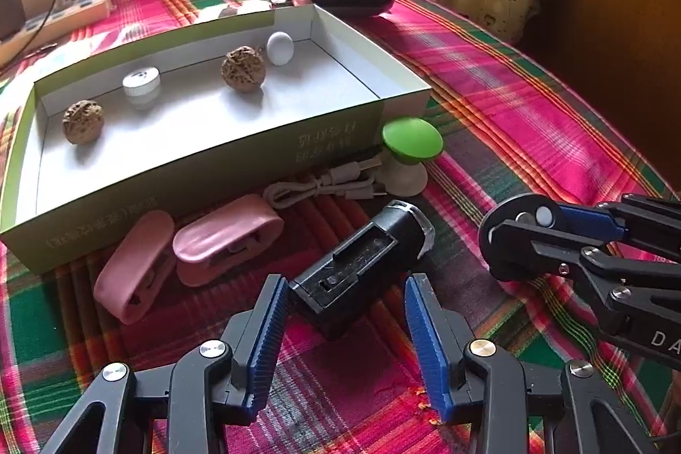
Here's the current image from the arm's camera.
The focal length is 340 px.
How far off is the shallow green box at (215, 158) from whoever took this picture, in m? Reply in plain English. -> 0.138m, roughly.
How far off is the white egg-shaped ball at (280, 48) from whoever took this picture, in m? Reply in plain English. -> 0.232m, roughly.
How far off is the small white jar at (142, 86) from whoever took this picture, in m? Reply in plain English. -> 0.186m, roughly.
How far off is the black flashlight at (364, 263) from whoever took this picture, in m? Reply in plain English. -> 0.128m, roughly.
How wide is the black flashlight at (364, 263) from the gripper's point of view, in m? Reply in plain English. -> That'd be about 0.025m.
